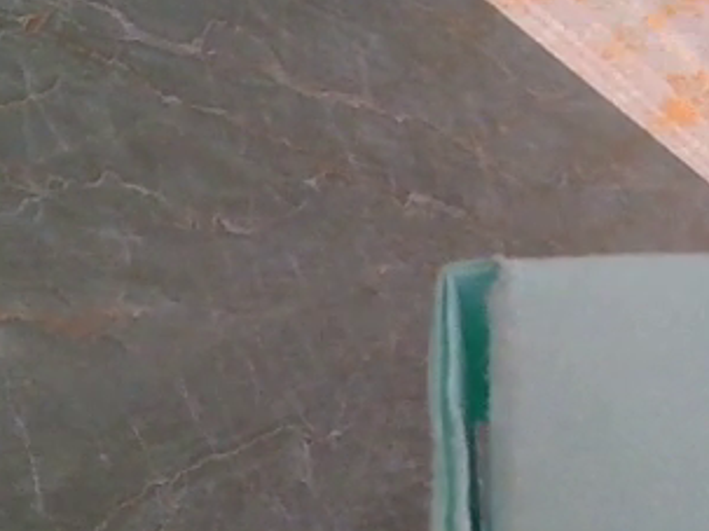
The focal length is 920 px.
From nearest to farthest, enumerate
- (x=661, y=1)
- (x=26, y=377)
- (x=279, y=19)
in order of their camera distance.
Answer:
(x=26, y=377) → (x=279, y=19) → (x=661, y=1)

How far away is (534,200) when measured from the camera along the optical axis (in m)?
0.42

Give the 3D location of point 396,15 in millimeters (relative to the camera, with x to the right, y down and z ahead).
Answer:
(19, -105, 409)

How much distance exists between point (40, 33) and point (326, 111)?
0.10 meters

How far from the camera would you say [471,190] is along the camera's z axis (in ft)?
1.28

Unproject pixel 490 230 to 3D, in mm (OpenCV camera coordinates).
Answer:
(57, -14, 387)

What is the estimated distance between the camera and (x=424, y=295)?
0.34 metres

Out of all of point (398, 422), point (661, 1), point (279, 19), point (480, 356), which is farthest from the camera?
point (661, 1)

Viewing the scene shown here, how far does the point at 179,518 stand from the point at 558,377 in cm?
19.5

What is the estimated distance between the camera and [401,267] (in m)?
0.34

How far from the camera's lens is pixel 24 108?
258 millimetres

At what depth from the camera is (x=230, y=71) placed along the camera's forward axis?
319 mm

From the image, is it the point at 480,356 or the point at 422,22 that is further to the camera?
the point at 422,22

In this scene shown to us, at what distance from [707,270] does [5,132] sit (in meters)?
0.23

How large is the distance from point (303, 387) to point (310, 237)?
55 millimetres

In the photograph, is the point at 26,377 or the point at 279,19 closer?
the point at 26,377

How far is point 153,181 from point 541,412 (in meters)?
0.24

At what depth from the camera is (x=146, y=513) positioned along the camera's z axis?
0.23 m

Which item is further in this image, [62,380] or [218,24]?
[218,24]

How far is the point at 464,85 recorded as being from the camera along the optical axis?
424 millimetres

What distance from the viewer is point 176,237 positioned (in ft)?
0.89

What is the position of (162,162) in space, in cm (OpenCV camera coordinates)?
(-5.4, -2.9, 28.2)
